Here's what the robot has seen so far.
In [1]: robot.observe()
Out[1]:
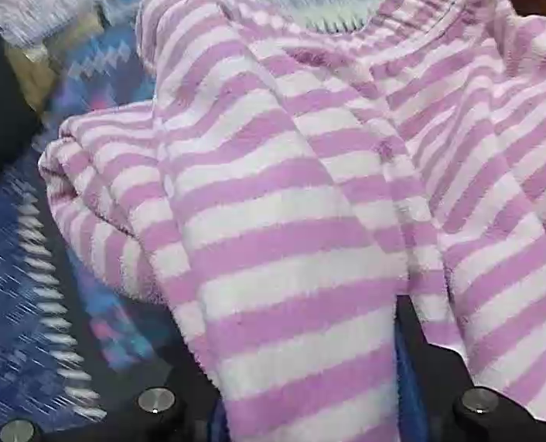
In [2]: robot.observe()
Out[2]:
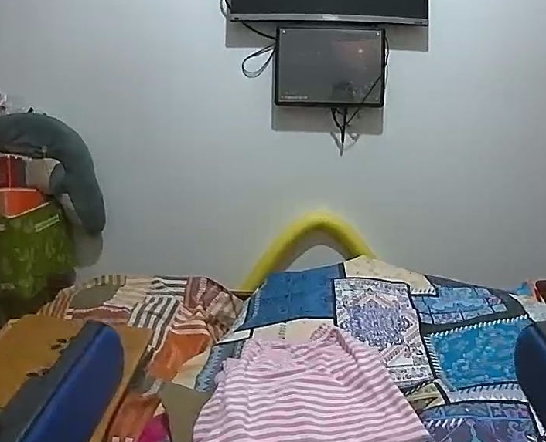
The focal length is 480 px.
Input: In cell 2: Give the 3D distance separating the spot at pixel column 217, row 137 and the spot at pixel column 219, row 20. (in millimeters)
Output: 452 mm
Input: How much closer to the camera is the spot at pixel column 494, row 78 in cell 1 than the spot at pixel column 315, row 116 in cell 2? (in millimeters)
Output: 1590 mm
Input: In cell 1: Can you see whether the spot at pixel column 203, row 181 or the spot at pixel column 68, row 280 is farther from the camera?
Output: the spot at pixel column 68, row 280
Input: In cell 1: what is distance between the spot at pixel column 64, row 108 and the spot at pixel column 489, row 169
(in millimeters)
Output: 289 mm
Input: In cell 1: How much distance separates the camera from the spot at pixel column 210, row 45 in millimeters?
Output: 130 mm
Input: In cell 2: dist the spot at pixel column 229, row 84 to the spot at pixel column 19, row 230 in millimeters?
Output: 944 mm
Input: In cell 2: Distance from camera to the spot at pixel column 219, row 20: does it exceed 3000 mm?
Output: no
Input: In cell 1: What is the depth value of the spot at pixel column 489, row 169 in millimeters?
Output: 138 mm
